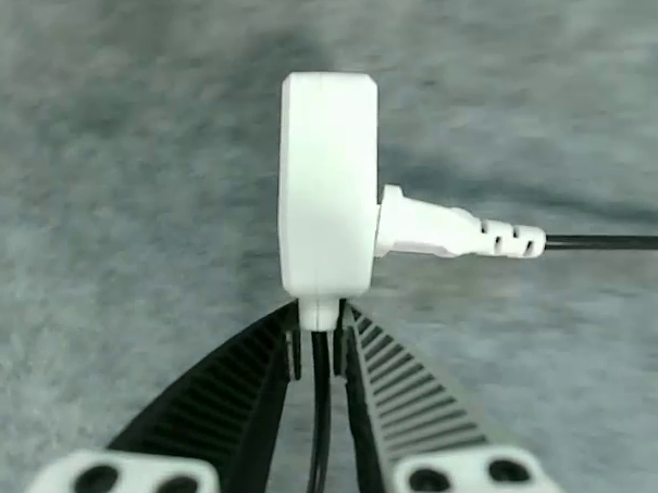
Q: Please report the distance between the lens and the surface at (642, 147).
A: I'd say 12.4 cm.
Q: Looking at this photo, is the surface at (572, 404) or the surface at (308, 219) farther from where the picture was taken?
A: Looks like the surface at (572, 404).
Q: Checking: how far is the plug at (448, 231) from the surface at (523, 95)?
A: About 4.7 cm, straight-line.
